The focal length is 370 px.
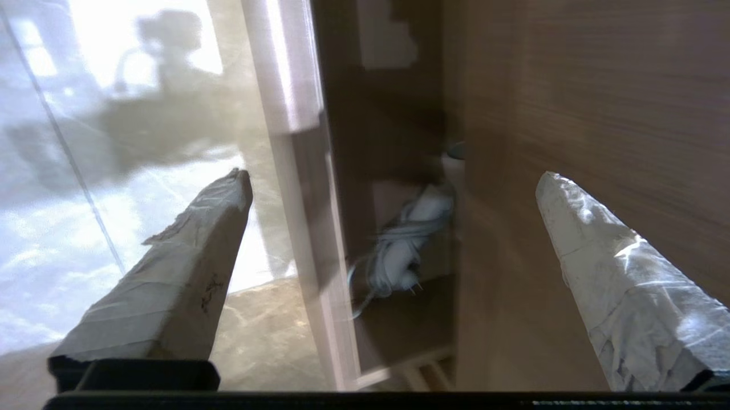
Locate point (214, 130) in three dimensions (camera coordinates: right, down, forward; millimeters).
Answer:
(-258, -127, 617)

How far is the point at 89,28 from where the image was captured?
1.669ft

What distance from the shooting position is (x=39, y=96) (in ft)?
1.70

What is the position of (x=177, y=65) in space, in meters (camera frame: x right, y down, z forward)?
(-0.293, -0.216, 0.563)

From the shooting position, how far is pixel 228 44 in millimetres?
577

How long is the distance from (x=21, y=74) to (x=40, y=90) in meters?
0.03

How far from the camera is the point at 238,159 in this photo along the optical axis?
2.126 feet

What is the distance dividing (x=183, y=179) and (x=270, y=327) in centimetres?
30.9

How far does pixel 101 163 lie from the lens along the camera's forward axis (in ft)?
1.90

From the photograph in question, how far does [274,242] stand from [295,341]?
19.8 centimetres

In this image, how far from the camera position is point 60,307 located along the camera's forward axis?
67.4 centimetres

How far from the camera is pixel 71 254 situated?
627 mm

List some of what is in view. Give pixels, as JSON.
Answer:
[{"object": "white corded hair dryer", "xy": [408, 239]}]

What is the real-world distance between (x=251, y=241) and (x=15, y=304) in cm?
41.7

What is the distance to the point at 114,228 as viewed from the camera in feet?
2.06
